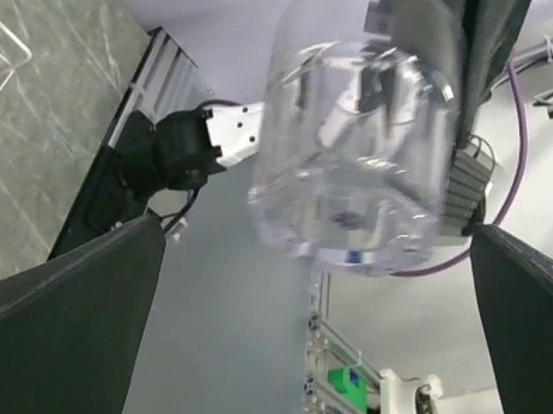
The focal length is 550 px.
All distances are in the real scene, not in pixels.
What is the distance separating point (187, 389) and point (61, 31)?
47.5cm

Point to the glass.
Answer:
(360, 128)

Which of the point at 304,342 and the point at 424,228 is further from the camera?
the point at 304,342

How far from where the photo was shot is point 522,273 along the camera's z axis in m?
0.104

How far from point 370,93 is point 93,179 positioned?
56.7 cm

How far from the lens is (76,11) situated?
742 millimetres

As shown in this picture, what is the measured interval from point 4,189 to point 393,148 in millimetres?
518

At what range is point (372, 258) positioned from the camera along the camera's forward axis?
0.193 meters

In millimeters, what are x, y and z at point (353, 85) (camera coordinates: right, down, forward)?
(25, -39, 174)

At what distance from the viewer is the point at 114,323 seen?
12.5 cm

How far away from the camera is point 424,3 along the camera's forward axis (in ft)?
0.627

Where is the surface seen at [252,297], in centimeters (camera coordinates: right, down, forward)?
(-3.5, 14.3, 89.6)

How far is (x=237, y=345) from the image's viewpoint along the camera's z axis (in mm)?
828

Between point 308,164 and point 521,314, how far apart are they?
0.080 metres

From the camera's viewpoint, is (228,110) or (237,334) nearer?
(228,110)

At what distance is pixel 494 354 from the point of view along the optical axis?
0.123 meters

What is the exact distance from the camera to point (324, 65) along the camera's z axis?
18.1cm

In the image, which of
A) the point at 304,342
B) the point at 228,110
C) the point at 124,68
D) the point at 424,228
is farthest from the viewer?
the point at 304,342
